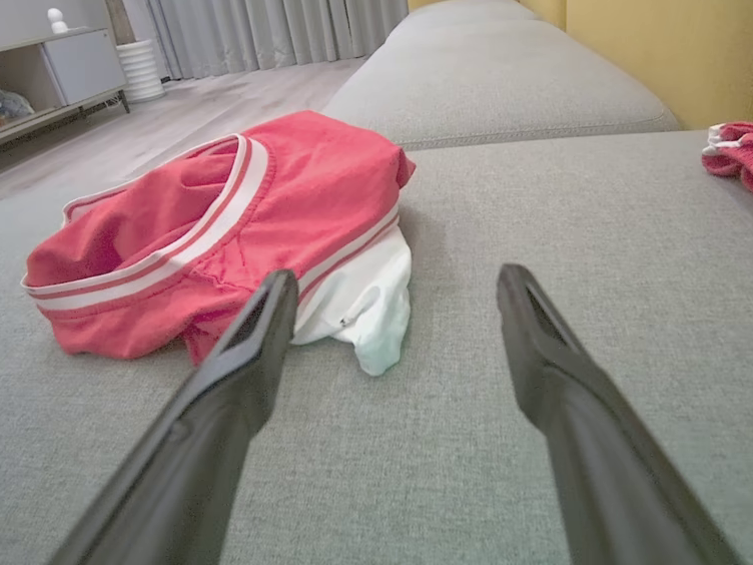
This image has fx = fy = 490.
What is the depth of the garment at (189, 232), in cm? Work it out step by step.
Real size ≈ 19.7 cm
Endpoints: (62, 225), (405, 246)
Size in the image = √((405 - 62)² + (246 - 225)²) = 344 px
Distance from the camera = focal length · real size / size in the image = 490 · 19.7 / 344 = 28.1 cm
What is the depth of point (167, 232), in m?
0.27
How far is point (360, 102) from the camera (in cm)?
79.6
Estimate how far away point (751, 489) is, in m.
0.17
